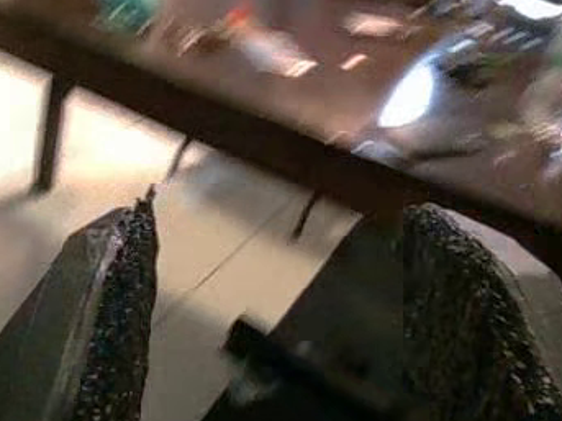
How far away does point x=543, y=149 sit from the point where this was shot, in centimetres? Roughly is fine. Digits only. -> 67
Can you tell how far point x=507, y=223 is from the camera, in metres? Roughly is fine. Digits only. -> 0.53
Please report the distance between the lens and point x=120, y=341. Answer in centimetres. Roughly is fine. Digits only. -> 8
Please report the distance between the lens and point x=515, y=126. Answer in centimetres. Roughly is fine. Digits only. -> 71
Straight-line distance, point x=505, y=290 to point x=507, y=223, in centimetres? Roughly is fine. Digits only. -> 47
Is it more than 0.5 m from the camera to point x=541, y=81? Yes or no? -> yes
